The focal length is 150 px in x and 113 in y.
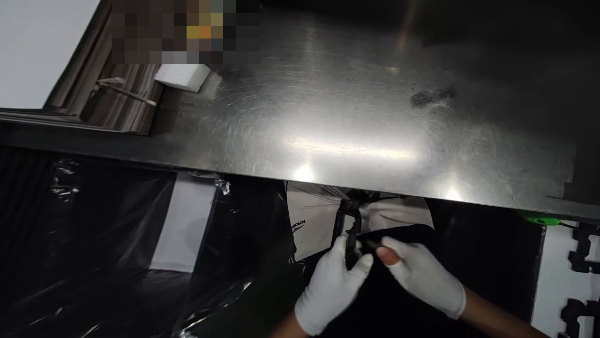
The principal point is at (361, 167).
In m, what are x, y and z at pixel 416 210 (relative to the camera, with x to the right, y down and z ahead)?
(0.160, 0.163, 0.441)

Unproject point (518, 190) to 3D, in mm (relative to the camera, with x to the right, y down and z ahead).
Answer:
(266, 50, 259)

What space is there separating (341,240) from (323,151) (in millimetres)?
214

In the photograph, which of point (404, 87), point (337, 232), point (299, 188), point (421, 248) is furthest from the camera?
point (299, 188)

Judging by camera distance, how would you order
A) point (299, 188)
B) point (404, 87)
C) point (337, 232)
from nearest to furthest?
1. point (404, 87)
2. point (337, 232)
3. point (299, 188)

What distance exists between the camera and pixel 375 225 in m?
0.37

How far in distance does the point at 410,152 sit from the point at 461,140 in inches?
3.70

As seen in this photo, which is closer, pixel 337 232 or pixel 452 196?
pixel 452 196

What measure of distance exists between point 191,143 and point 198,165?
0.05 m

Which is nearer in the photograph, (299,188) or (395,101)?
(395,101)

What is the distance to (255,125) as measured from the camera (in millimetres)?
252

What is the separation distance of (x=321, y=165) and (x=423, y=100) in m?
0.23

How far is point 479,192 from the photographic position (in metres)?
0.26

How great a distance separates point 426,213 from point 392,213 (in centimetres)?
12.1

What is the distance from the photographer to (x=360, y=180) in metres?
0.25

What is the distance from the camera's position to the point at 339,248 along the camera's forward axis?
262mm

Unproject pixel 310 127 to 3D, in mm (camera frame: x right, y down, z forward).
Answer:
(-85, -90, 255)

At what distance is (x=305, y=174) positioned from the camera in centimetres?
24.6

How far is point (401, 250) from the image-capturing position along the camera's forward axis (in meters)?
0.23

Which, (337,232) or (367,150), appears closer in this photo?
(367,150)

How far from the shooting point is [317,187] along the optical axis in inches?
16.62

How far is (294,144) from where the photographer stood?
0.25m

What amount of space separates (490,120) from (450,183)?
0.531ft
